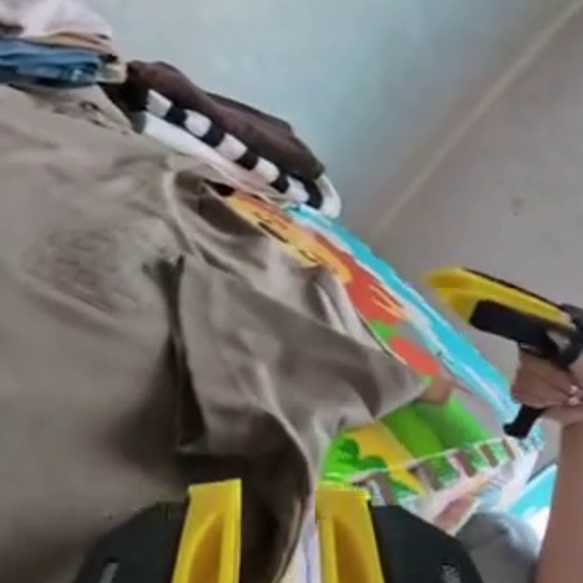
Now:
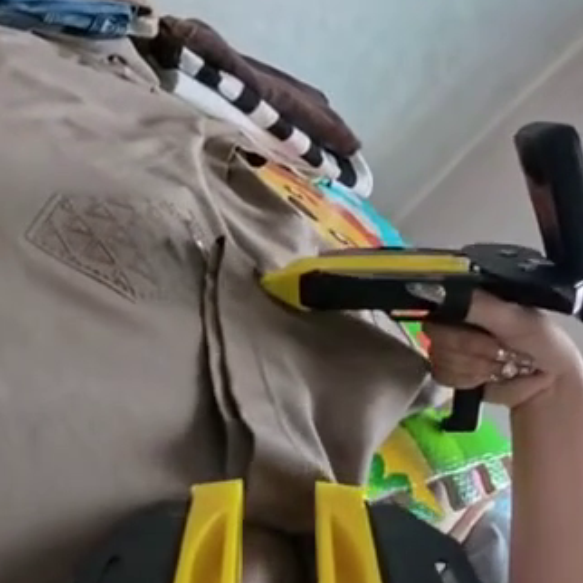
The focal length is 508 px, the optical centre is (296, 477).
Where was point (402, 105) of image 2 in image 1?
[361, 127]
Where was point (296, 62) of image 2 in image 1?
[258, 94]
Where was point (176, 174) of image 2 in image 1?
[150, 208]
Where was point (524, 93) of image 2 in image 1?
[482, 105]
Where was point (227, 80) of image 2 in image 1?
[193, 118]
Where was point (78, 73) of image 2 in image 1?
[54, 121]
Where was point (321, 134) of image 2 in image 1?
[286, 162]
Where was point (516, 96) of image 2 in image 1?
[475, 109]
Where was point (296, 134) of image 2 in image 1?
[262, 164]
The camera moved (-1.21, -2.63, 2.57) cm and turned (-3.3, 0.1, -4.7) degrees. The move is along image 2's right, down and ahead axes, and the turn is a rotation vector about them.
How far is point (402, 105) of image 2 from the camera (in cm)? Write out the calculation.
Same point in image 1: (361, 127)
Lens distortion: too large to triangulate
Depth by eye ≈ 137.0 cm
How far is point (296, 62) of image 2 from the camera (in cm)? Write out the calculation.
Same point in image 1: (258, 94)
Lens distortion: too large to triangulate
Depth by eye ≈ 107.1 cm
